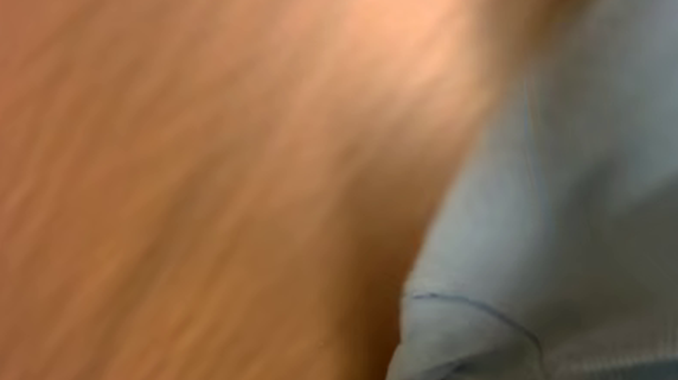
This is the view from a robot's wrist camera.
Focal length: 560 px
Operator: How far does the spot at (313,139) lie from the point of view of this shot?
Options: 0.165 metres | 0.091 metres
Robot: 0.091 metres
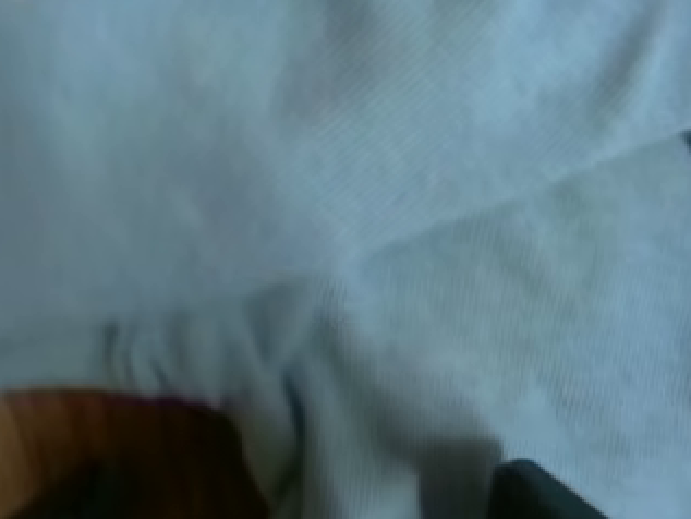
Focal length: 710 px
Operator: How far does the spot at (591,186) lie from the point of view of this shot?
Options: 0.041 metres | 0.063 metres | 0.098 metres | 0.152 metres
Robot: 0.098 metres
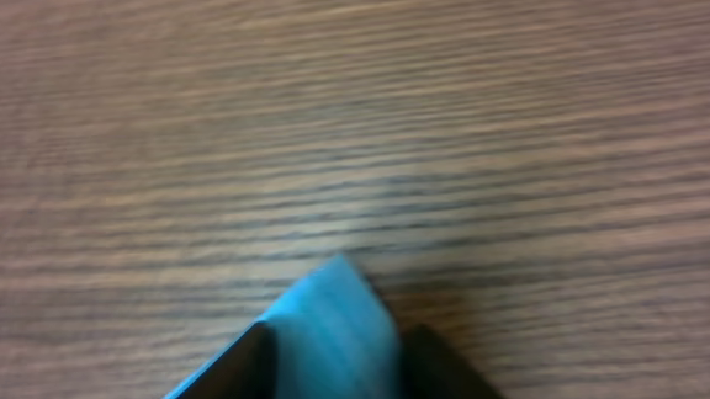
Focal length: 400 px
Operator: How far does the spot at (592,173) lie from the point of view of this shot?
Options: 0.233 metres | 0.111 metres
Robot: 0.111 metres
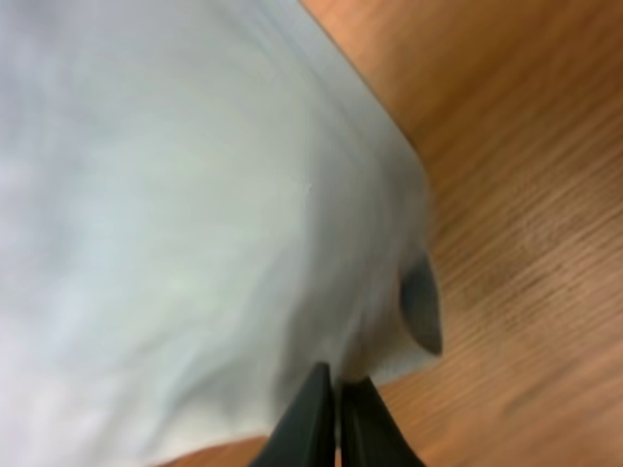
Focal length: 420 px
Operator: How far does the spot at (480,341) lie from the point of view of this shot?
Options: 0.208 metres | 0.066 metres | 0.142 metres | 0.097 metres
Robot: 0.142 metres
